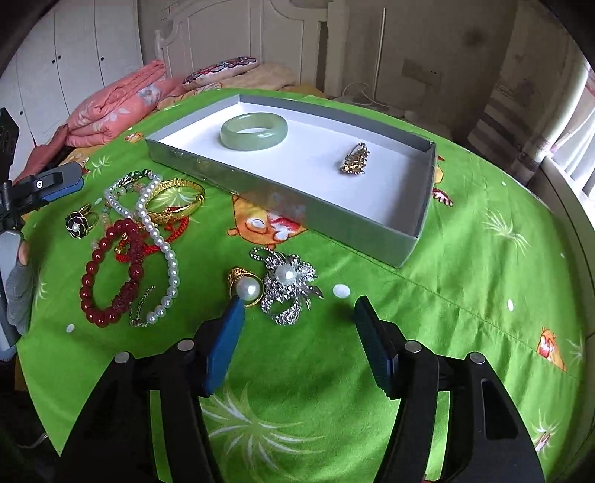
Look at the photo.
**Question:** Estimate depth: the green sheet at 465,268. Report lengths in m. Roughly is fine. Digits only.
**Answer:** 0.14

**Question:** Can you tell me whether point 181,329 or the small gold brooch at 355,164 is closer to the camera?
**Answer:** point 181,329

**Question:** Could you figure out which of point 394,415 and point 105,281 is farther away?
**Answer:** point 105,281

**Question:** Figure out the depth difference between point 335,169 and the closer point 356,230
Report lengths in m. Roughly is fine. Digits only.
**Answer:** 0.07

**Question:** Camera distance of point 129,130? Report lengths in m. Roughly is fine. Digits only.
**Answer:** 0.31

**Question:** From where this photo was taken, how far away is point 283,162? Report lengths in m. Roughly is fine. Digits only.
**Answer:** 0.21

